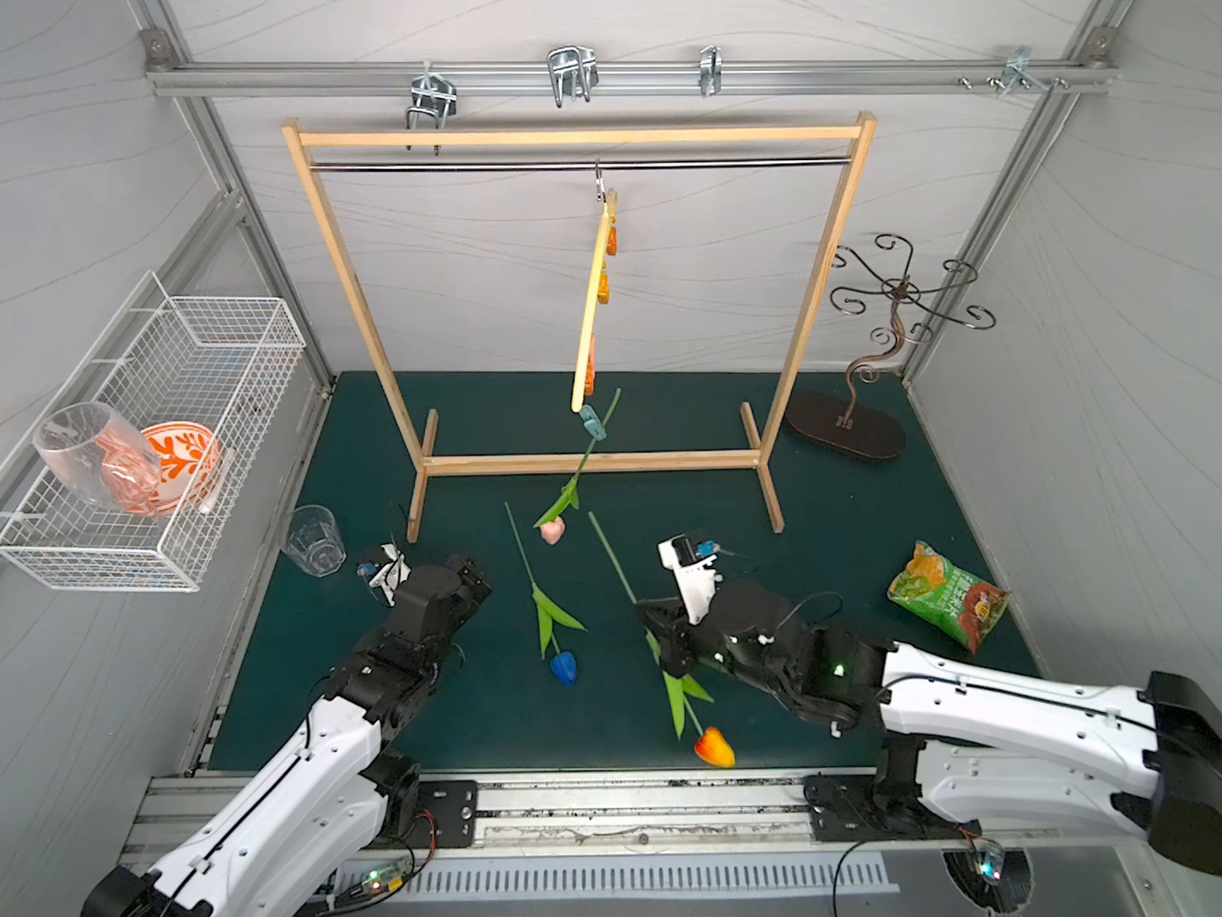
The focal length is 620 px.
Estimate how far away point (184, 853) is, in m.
0.442
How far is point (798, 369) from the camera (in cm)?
89.9
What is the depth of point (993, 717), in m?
0.485
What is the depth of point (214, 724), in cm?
83.4
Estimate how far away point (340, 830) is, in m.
0.579
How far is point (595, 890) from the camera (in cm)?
70.8
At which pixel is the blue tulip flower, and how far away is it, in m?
(566, 667), 0.839 m
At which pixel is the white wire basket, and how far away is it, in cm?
(201, 381), 78.9 cm
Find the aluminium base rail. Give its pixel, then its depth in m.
(566, 817), 0.762 m
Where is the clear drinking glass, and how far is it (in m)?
(314, 542), 0.988 m
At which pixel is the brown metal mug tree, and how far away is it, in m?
(817, 418), 1.145 m
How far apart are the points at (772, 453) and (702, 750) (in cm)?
51.7
